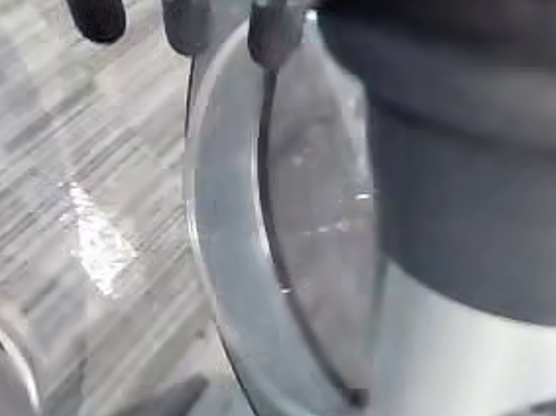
Operator: Is pixel 85,399 out past 100 cm from the camera?
Robot: no
Operator: which is nearer, pixel 352,52 or pixel 132,214
Robot: pixel 352,52
Operator: From the camera, how far is pixel 83,301? Measure in cm. Digits only.
Robot: 61.2
